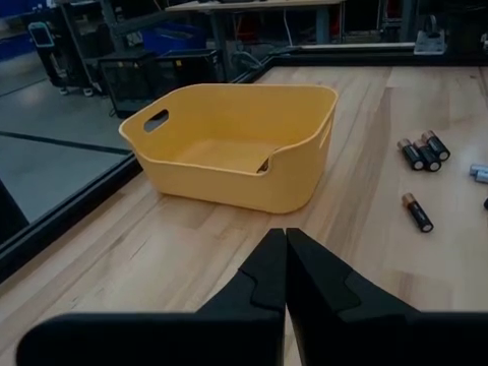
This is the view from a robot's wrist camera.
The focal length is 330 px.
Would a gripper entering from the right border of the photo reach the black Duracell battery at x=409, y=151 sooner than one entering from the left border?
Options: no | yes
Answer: yes
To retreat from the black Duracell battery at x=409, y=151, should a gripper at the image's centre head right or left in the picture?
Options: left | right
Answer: left
